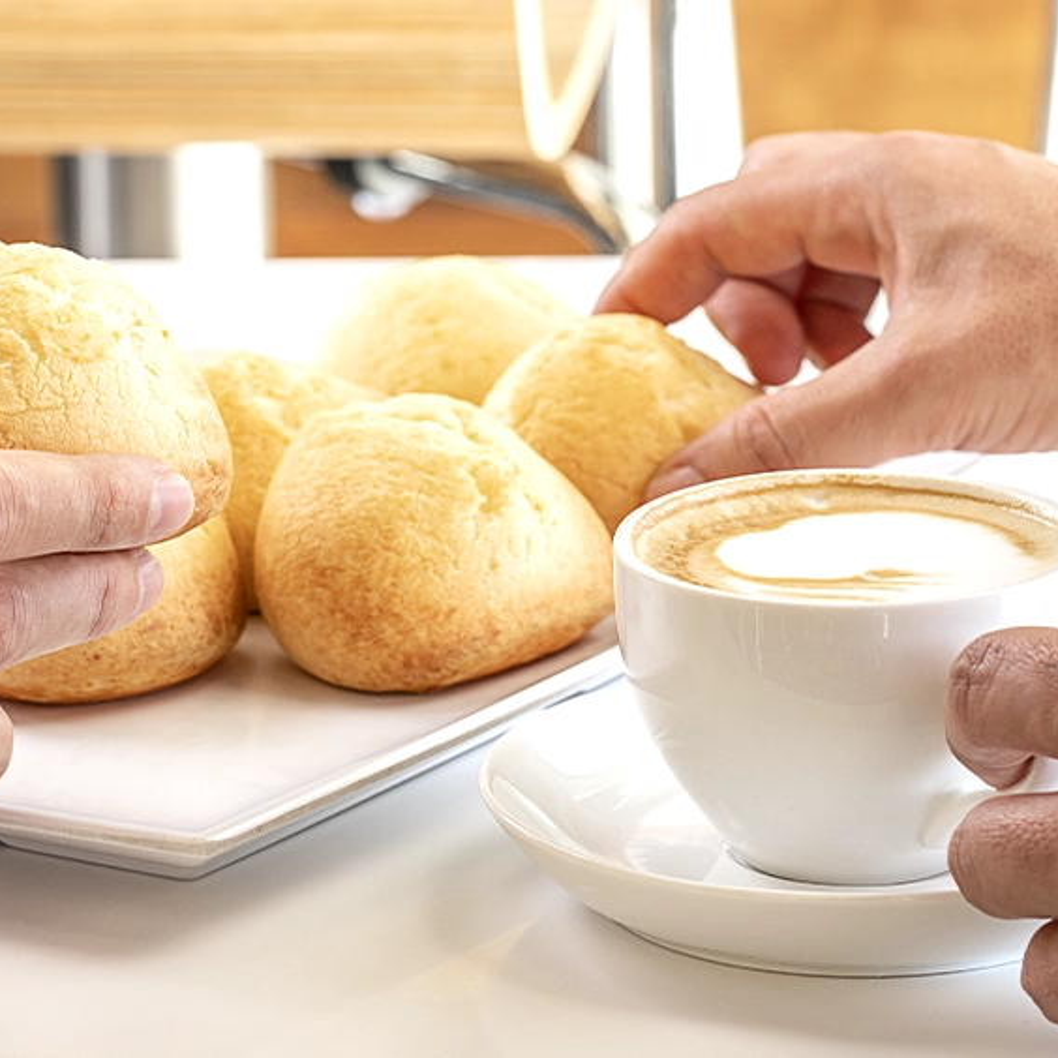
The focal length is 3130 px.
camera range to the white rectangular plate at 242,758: 68 centimetres
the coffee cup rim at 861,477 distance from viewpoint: 65 centimetres
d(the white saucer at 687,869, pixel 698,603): 6 centimetres
